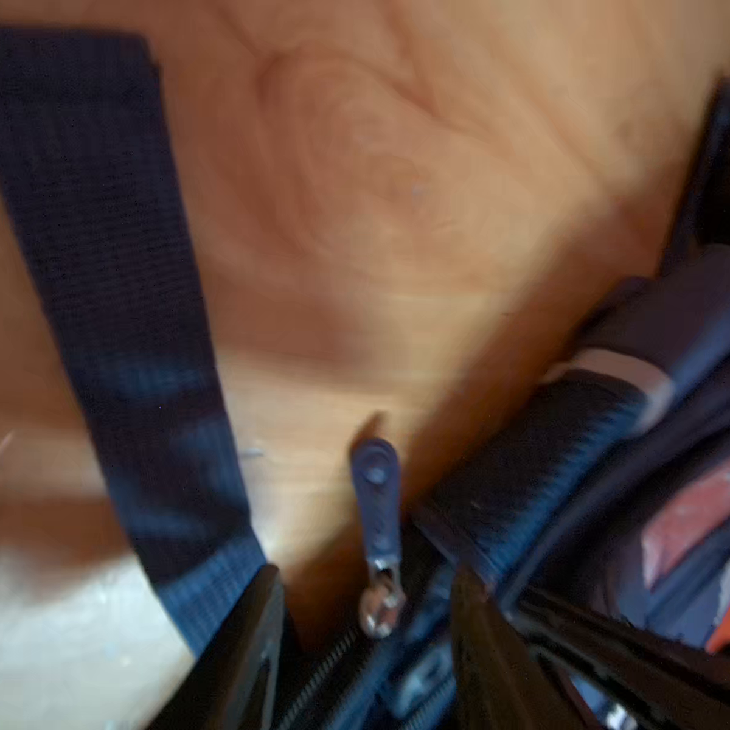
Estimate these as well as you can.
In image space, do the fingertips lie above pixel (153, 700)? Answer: yes
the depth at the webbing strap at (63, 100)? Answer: 0.061m
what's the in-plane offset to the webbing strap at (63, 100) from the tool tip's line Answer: left 0.044m; up 0.092m
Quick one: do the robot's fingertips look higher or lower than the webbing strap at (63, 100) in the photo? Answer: lower
